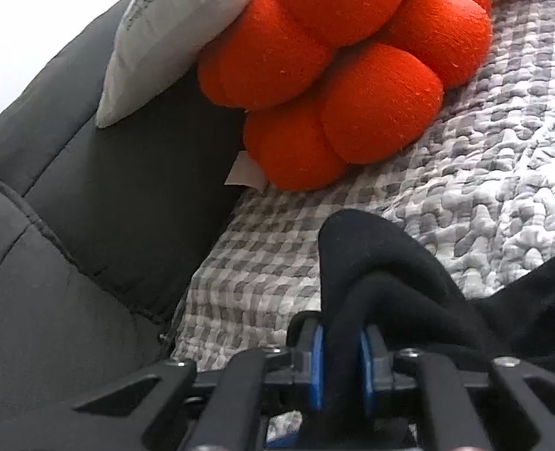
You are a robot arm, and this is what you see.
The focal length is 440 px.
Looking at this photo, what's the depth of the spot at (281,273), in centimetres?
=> It's roughly 44.0 cm from the lens.
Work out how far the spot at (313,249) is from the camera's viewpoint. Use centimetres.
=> 43.7 cm.
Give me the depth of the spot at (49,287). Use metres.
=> 0.538 m, roughly.
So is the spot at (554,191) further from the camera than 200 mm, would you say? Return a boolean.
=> True
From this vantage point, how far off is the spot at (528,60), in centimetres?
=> Roughly 37.1 cm from the viewpoint.
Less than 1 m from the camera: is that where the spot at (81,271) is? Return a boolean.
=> True
